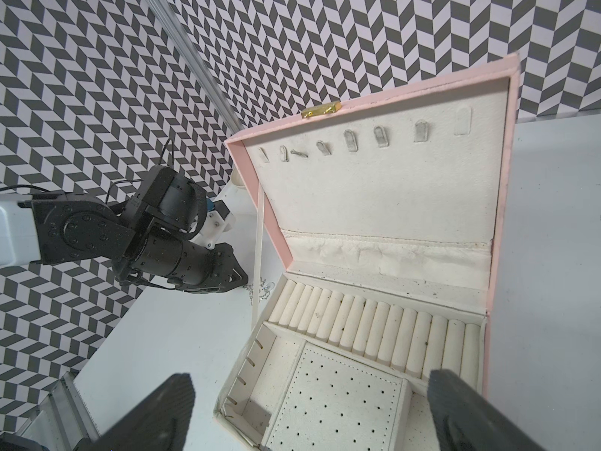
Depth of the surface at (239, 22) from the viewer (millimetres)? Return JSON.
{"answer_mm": 559}
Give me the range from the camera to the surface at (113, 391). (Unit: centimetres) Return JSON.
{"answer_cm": 44.3}
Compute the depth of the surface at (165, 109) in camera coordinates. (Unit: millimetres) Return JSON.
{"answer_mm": 652}
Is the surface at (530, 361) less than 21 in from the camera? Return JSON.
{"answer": true}
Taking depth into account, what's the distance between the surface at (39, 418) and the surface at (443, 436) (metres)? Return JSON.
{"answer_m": 0.782}
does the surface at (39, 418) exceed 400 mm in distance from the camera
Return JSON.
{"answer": true}
